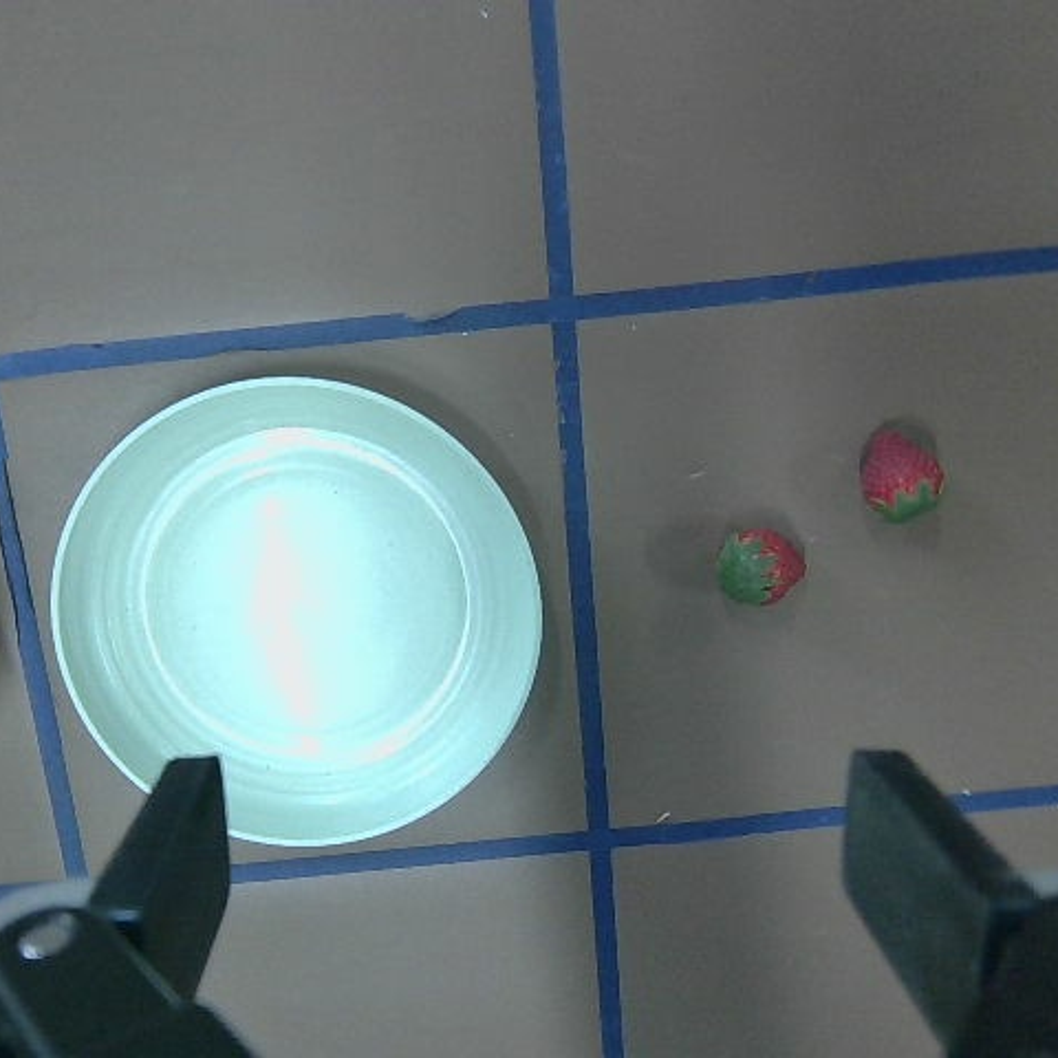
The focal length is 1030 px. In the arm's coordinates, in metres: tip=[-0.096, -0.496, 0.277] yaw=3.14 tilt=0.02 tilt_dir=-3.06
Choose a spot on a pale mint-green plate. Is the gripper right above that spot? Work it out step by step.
Pale mint-green plate: at (298, 594)
Spot straight below the gripper: (488, 493)
Gap right in the picture ≈ -0.080 m
Gap up in the picture ≈ -0.044 m
Picture right, in the arm's axes = (cos(yaw), sin(yaw)) = (cos(3.14), sin(3.14)) = (-1.000, 0.002)
Picture up, in the arm's axes = (-sin(yaw), cos(yaw)) = (-0.002, -1.000)
Move = gap right × picture right + gap up × picture up = -0.080 × (-1.000, 0.002) + (-0.044) × (-0.002, -1.000) = (0.080, 0.044) m
Goal = tip + move = (-0.096, -0.496) + (0.080, 0.044) = (-0.016, -0.452) m
Length of the move = √(0.080² + 0.044²) = 0.091 m
Lined up (within 0.02 m)? 0.091 ≥ 0.02, so no
